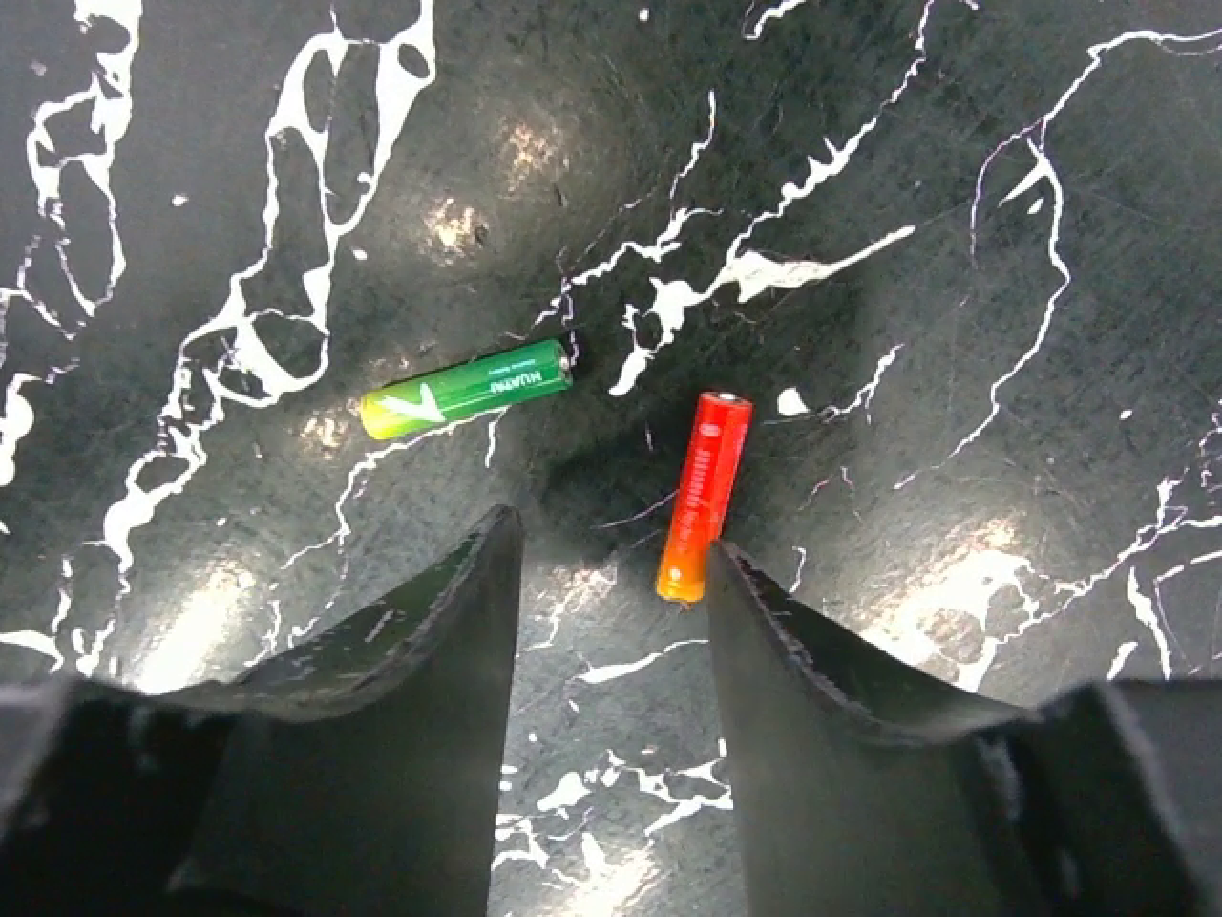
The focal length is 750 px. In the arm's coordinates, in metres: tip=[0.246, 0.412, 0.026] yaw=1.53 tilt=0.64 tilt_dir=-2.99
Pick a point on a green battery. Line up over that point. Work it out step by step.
Green battery: at (524, 373)
Spot straight below the gripper: (619, 540)
Gap right in the picture ≈ -0.017 m
Gap up in the picture ≈ 0.037 m
Picture right, in the arm's axes = (cos(yaw), sin(yaw)) = (cos(1.53), sin(1.53)) = (0.041, 0.999)
Picture up, in the arm's axes = (-sin(yaw), cos(yaw)) = (-0.999, 0.041)
Move = gap right × picture right + gap up × picture up = -0.017 × (0.041, 0.999) + 0.037 × (-0.999, 0.041) = (-0.038, -0.015) m
Target = tip + move = (0.246, 0.412) + (-0.038, -0.015) = (0.208, 0.397) m
Length of the move = √((-0.038)² + (-0.015)²) = 0.041 m
Already lined up (within 0.02 m)? 0.041 ≥ 0.02, so no
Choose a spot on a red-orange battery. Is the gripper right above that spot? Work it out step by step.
Red-orange battery: at (722, 415)
Spot straight below the gripper: (619, 540)
Gap right in the picture ≈ 0.021 m
Gap up in the picture ≈ 0.030 m
Picture right, in the arm's axes = (cos(yaw), sin(yaw)) = (cos(1.53), sin(1.53)) = (0.041, 0.999)
Picture up, in the arm's axes = (-sin(yaw), cos(yaw)) = (-0.999, 0.041)
Move = gap right × picture right + gap up × picture up = 0.021 × (0.041, 0.999) + 0.030 × (-0.999, 0.041) = (-0.029, 0.022) m
Target = tip + move = (0.246, 0.412) + (-0.029, 0.022) = (0.217, 0.434) m
Length of the move = √((-0.029)² + 0.022²) = 0.036 m
Lined up (within 0.02 m)? 0.036 ≥ 0.02, so no
